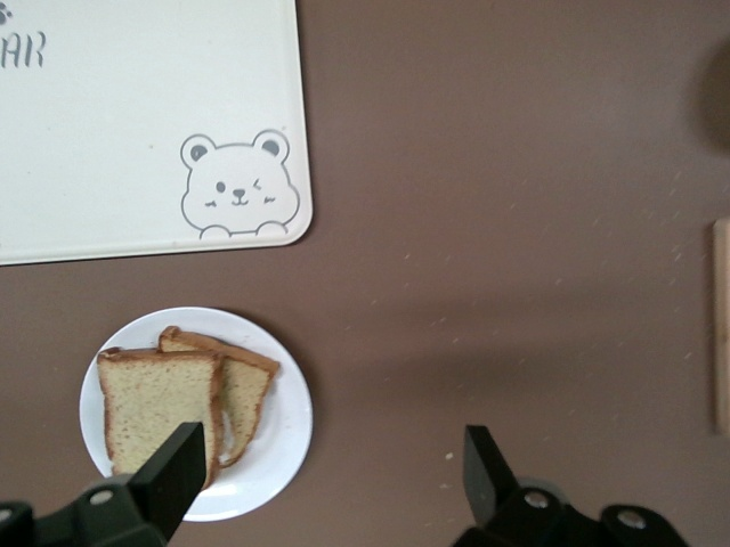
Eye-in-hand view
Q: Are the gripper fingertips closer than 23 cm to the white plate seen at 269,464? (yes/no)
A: No.
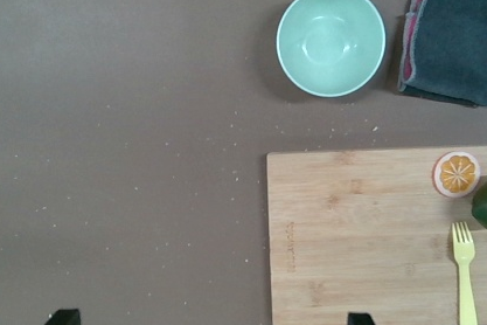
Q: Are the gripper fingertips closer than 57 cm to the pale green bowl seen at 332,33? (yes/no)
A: Yes.
